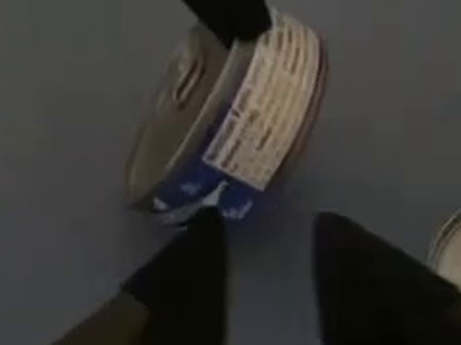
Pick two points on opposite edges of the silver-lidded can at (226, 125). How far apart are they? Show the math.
True span: about 7.1 cm
Edge pixels: (184, 220), (278, 12)
Span in the image = sqrt((278 - 184)^2 + (220 - 12)^2) = 228 px
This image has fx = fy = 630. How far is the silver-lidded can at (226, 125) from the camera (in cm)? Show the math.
Distance = focal length * true span / span in the image = 630 * 7.1 / 228 = 19.6 cm
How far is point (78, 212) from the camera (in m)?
0.254
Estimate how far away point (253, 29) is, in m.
0.185
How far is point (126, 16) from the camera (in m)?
0.346
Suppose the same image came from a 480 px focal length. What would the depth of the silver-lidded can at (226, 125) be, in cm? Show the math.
Distance = focal length * true span / span in the image = 480 * 7.1 / 228 = 14.9 cm
